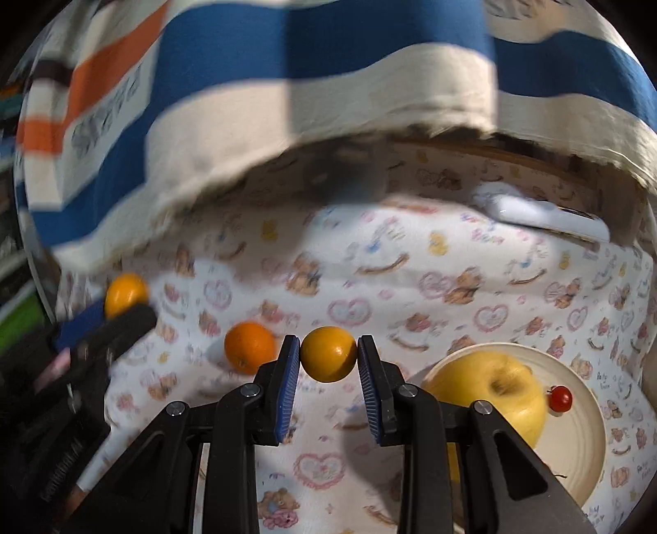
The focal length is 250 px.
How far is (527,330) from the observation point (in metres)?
0.193

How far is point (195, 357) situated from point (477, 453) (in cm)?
27.7

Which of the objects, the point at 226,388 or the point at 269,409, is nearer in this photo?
the point at 269,409

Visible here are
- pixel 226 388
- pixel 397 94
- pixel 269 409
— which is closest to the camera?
pixel 269 409

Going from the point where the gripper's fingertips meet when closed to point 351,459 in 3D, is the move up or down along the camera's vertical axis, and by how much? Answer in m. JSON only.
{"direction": "down", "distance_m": 0.096}

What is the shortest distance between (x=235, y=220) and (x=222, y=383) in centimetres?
15.5

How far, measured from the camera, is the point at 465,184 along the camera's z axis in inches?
9.64

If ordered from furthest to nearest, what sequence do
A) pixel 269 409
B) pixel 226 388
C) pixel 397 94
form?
pixel 226 388 → pixel 397 94 → pixel 269 409

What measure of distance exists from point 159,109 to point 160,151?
0.077ft

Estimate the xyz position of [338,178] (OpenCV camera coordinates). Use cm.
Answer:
(0.8, -8.2, 19.9)

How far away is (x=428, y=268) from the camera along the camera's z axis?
0.599 ft

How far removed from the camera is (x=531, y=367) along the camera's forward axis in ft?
0.592

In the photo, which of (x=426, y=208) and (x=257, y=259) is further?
(x=257, y=259)

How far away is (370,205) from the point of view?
0.653 ft

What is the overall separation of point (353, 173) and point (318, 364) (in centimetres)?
15.3

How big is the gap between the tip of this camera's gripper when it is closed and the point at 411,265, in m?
0.094

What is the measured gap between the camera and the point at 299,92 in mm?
124

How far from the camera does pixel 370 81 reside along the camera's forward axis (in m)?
0.112

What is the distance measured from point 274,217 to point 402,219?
0.102 metres

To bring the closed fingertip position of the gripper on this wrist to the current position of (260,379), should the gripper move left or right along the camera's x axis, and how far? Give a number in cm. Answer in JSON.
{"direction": "left", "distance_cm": 2.7}

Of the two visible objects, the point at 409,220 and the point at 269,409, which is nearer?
the point at 269,409

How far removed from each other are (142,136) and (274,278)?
171 millimetres

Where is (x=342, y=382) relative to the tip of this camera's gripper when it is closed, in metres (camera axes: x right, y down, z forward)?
(0.012, 0.061, 0.089)

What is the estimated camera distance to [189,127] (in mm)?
90

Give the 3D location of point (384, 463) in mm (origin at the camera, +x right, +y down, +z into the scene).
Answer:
(40, 134, 142)

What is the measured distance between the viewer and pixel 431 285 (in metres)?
0.189

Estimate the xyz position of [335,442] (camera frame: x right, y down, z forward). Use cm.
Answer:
(0.5, 12.6, 16.2)
